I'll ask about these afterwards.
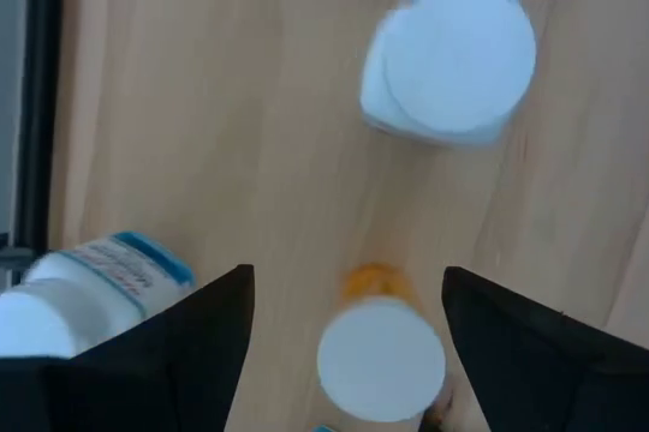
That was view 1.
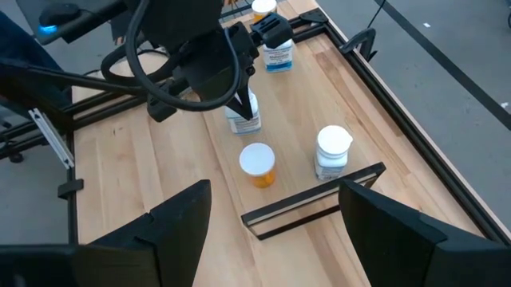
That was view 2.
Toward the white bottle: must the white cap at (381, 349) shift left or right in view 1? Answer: Left.
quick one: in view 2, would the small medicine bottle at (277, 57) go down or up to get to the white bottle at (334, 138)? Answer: Down.
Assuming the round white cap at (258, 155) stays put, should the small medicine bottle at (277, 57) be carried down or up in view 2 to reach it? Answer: Down.
